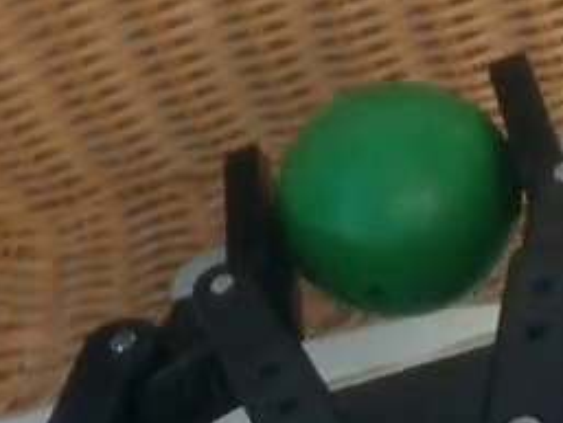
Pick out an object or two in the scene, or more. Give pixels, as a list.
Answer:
- green ball [393,196]

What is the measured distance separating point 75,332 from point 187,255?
0.040 metres

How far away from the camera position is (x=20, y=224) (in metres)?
0.403

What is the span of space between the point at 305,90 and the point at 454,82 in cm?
4.1

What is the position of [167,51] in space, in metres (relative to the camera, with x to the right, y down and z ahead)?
(-0.031, -0.043, 0.370)

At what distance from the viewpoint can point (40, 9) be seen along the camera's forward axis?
36.4cm

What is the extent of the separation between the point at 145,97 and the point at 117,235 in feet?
0.145

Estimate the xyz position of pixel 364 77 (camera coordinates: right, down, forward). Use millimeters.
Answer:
(23, -37, 375)

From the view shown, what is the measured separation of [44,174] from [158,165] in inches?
1.33

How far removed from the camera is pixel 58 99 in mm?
377

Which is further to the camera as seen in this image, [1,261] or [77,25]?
[1,261]

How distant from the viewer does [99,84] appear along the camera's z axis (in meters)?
0.375

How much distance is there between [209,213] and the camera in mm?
388

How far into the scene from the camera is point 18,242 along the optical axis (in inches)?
15.85

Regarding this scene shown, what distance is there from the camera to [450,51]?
1.219 feet

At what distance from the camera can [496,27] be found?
14.49 inches
